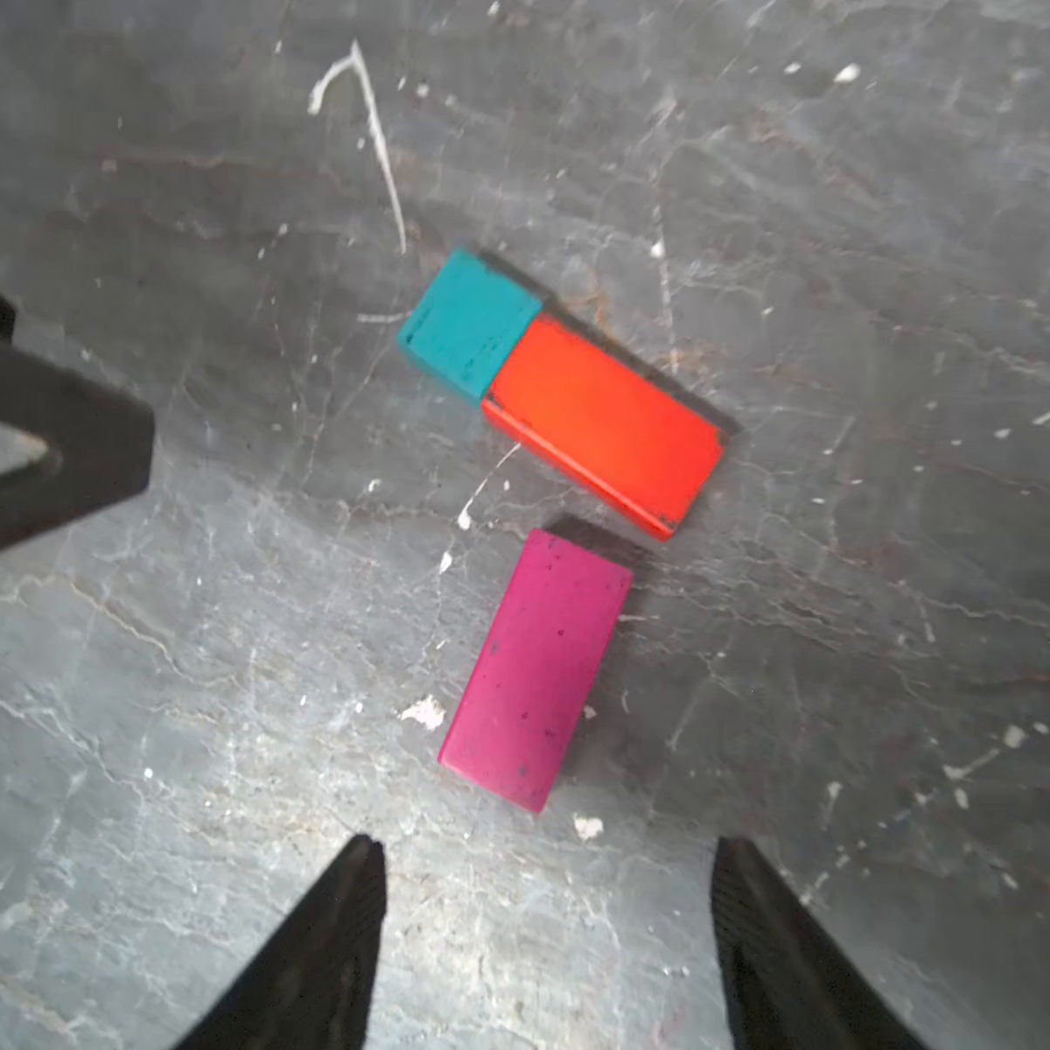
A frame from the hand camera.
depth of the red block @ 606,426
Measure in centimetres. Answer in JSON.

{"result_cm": 15.3}

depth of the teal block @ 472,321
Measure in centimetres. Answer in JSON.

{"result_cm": 15.9}

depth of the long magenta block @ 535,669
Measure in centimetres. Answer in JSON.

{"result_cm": 14.7}

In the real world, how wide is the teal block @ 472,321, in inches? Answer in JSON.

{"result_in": 1.1}

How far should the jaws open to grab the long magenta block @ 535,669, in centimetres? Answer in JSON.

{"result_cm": 2.9}

